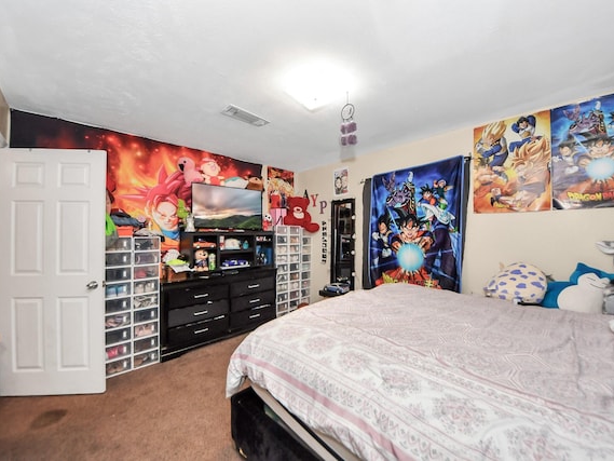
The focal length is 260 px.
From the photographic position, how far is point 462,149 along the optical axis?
8.87 ft

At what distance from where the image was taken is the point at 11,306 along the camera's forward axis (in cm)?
206

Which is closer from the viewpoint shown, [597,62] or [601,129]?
[597,62]

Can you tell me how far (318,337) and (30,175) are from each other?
264 cm

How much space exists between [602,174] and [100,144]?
4.55m

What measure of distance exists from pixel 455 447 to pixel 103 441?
6.82 ft

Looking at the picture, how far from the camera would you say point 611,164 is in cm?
197

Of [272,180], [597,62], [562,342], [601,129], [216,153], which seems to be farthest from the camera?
[272,180]

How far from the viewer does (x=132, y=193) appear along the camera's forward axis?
9.46 feet

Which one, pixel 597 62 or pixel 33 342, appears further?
pixel 33 342

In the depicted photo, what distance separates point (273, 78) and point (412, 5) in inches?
37.9

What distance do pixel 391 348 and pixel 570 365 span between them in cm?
73

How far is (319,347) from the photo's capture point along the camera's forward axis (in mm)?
1266

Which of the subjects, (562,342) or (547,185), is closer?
(562,342)

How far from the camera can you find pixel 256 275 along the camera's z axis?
350 cm

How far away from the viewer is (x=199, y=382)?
2295 millimetres

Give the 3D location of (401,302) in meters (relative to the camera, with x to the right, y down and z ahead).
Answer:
(0.75, 0.57, 2.02)

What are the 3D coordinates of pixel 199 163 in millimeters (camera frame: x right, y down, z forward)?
(-1430, -887, 3409)

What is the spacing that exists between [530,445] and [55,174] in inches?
127

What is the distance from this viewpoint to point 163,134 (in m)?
2.88

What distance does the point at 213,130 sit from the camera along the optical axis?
276 centimetres

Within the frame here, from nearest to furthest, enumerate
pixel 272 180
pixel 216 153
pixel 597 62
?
1. pixel 597 62
2. pixel 216 153
3. pixel 272 180

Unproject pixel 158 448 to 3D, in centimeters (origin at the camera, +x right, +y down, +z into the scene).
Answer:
(-92, 134, 159)
